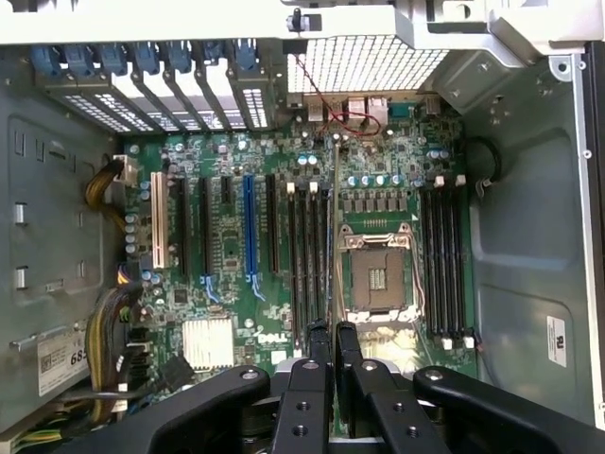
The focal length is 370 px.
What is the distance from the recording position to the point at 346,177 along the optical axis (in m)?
0.350

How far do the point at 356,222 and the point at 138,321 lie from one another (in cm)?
21.9

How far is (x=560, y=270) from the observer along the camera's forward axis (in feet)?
0.758

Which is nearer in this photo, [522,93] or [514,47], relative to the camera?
[514,47]

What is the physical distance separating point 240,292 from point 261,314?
2.8cm

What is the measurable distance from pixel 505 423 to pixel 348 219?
0.271 metres

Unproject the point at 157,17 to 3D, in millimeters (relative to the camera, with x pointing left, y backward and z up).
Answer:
(77, -197, 114)

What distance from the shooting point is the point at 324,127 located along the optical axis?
0.345 metres

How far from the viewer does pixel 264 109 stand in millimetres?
292

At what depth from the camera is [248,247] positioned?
339 millimetres

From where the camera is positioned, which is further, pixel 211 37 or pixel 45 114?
pixel 45 114

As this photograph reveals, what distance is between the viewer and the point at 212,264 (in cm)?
34.0

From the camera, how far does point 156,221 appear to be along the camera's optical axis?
32.8cm

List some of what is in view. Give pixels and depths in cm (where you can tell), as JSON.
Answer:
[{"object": "motherboard", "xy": [227, 274], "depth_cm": 34.4}, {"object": "CPU socket", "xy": [378, 274], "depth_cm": 34.7}, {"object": "ram", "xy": [334, 227]}]

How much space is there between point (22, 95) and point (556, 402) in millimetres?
392

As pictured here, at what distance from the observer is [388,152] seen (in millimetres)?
353

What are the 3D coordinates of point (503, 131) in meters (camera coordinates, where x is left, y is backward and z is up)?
(-0.160, -0.293, 0.079)

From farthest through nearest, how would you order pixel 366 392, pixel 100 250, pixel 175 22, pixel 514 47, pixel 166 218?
pixel 166 218
pixel 100 250
pixel 514 47
pixel 175 22
pixel 366 392
